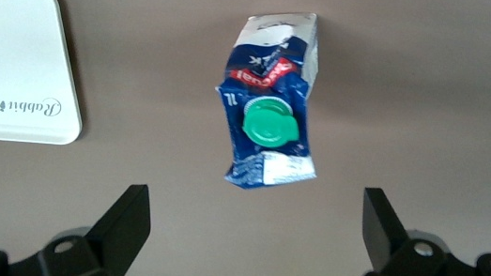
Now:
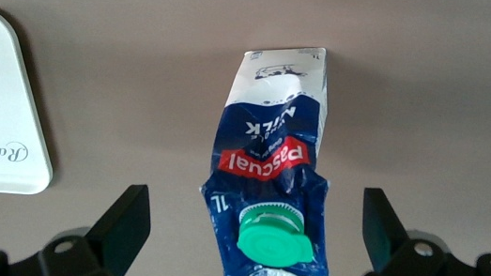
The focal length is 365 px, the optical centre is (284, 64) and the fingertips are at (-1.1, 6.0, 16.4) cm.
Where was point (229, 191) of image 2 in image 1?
[237, 89]
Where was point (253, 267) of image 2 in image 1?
[254, 149]
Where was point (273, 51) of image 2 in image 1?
[272, 15]
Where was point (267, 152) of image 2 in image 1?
[265, 72]
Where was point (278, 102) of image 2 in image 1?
[275, 43]
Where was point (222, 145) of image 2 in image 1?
[232, 67]
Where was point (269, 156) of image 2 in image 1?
[267, 73]
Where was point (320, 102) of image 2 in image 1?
[308, 44]
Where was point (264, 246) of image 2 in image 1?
[262, 129]
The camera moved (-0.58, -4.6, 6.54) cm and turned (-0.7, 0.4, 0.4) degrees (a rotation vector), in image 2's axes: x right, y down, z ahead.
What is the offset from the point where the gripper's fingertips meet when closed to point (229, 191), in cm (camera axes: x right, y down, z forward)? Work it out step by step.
In image 1: (237, 89)
Lens distortion: small
Corrected for the turn = (237, 89) rotated by (0.7, -0.4, -0.4) degrees = (235, 85)
Disparity in y = 85 − 191 = -106 px
Pixels from centre = 85 − 64 = 21 px
Depth = (focal length × move down − pixels from centre × move ahead) / disparity = (365 × (-4.6) − 21 × 6.54) / (-106) = (-1679 − 137.34) / (-106) = -1816.34 / (-106) = 17.1 cm
Right of the camera = (x − centre x) × depth / focal length = (229 − 284) × 17.1 / 365 = -2.6 cm
Down from the camera = (y − centre y) × depth / focal length = (191 − 64) × 17.1 / 365 = 5.9 cm
From the fingertips = (right, down, depth) − fingertips = (-2.6, 5.9, 17.1) − (-1.1, 6.0, 16.4) = (-1.5, -0.1, 0.7) cm
Between the fingers? maybe
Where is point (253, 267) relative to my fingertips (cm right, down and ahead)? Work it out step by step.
In image 1: (254, 149)
Lens distortion: small
Corrected for the turn = (254, 149) rotated by (0.7, -0.4, -0.4) degrees = (252, 145)
Disparity in y = 145 − 267 = -122 px
Pixels from centre = 145 − 64 = 81 px
Depth = (focal length × move down − pixels from centre × move ahead) / disparity = (365 × (-4.6) − 81 × 6.54) / (-122) = (-1679 − 529.74) / (-122) = -2208.74 / (-122) = 18.1 cm
Right of the camera = (x − centre x) × depth / focal length = (253 − 284) × 18.1 / 365 = -1.5 cm
Down from the camera = (y − centre y) × depth / focal length = (267 − 64) × 18.1 / 365 = 10.1 cm
From the fingertips = (right, down, depth) − fingertips = (-1.5, 10.1, 18.1) − (-1.1, 6.0, 16.4) = (-0.4, 4.1, 1.7) cm
Between the fingers? no
